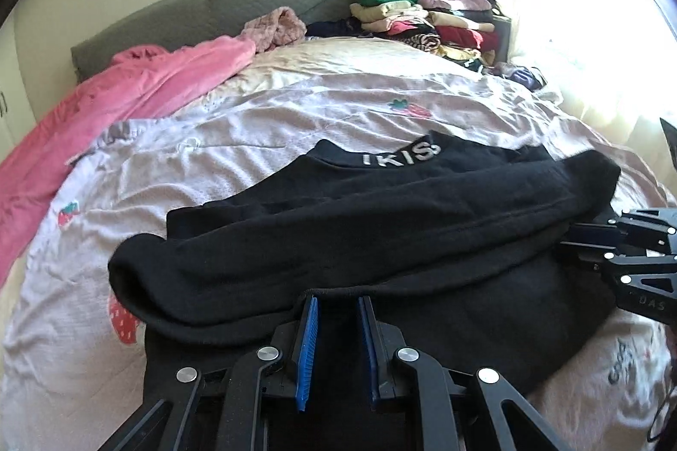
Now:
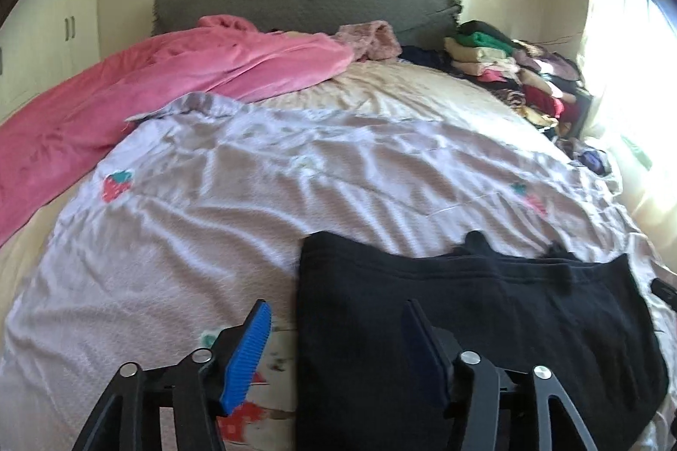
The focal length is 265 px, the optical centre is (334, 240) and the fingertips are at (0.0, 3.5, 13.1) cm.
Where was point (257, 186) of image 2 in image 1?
[154, 172]
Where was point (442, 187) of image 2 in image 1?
[301, 122]
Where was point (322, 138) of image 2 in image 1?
[205, 121]
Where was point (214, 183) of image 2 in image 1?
[129, 182]
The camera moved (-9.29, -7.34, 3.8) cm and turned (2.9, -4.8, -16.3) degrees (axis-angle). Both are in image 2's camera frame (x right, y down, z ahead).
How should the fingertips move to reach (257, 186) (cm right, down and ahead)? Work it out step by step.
Match in image 1: (154, 172)
Lens distortion: too large to triangulate
Estimated depth ≈ 24.8 cm
Right of the camera ≈ -7.5 cm
Down from the camera ≈ -5.3 cm
From the fingertips = (right, down, depth) - fingertips = (-7.5, -5.3, 24.8) - (0.0, 3.5, 13.1) = (-7.5, -8.8, 11.7) cm
Would the fingertips close on that exact spot? no
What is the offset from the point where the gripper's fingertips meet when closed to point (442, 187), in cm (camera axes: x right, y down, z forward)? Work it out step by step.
Match in image 1: (301, 122)
Lens distortion: too large to triangulate
Estimated depth ≈ 27.1 cm
Right of the camera ≈ 11.9 cm
Down from the camera ≈ -5.9 cm
From the fingertips = (right, down, depth) - fingertips = (11.9, -5.9, 27.1) - (0.0, 3.5, 13.1) = (11.9, -9.4, 14.0) cm
Would the fingertips close on that exact spot? no
